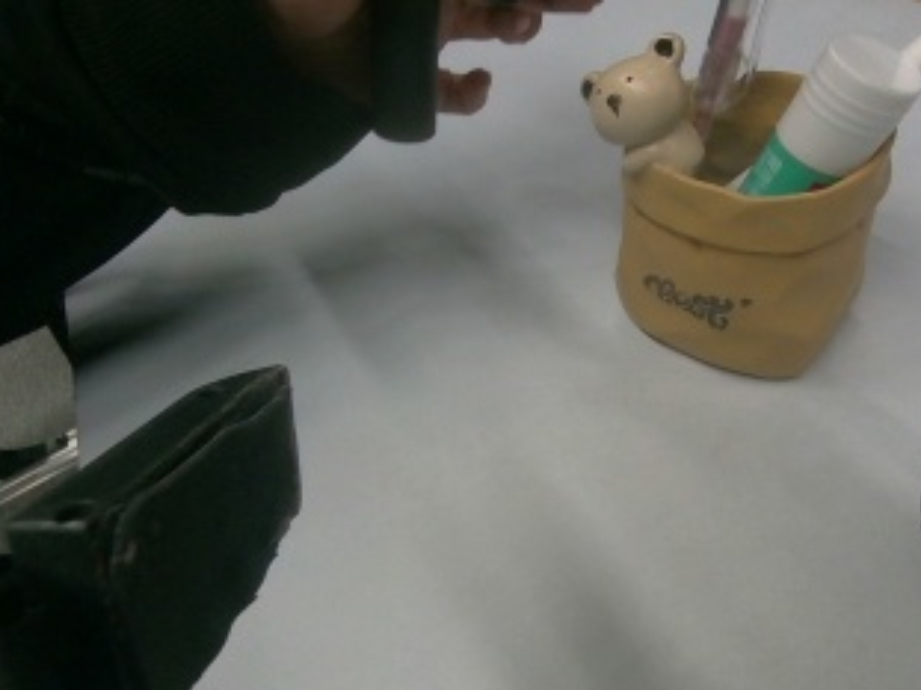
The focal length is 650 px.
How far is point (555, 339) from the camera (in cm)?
25.6
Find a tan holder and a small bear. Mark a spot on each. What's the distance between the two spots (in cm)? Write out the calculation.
Tan holder: pixel (738, 273), depth ≈ 18.9 cm
Small bear: pixel (635, 93), depth ≈ 17.4 cm
Offset in the image plane ≈ 5.7 cm
Depth offset = 18.9 - 17.4 = 1.5 cm
Total distance = √(offset in the image plane² + depth offset²) = √(5.7² + 1.5²) = 5.9 cm
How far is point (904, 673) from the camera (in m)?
0.156
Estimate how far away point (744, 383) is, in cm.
22.3
